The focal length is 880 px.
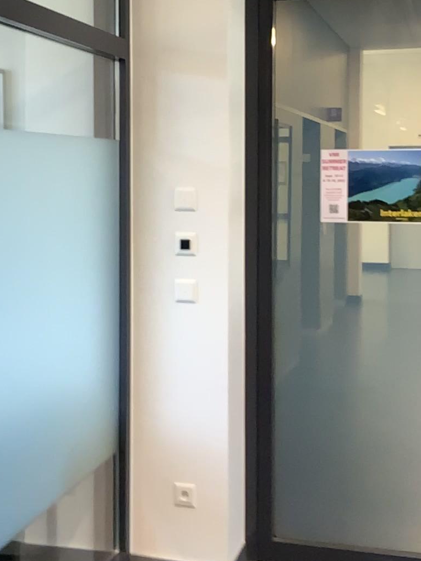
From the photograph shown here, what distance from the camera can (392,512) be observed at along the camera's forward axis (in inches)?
146

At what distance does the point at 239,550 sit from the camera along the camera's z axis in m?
3.64

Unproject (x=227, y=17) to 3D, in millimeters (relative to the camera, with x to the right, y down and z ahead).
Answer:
(64, -1009, 3312)

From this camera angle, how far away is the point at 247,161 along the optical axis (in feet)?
11.2

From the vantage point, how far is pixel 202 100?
11.1 ft

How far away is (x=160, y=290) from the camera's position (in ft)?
11.5

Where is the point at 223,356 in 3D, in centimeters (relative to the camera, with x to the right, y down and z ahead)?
(5, 29, 349)

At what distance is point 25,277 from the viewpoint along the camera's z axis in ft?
9.08

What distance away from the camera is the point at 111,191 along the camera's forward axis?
137 inches

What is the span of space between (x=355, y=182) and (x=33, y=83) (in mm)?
1367

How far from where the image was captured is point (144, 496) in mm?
3636

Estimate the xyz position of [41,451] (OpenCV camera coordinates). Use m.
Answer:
(-0.55, 0.55, 2.92)

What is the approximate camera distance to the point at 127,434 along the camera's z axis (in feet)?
11.8
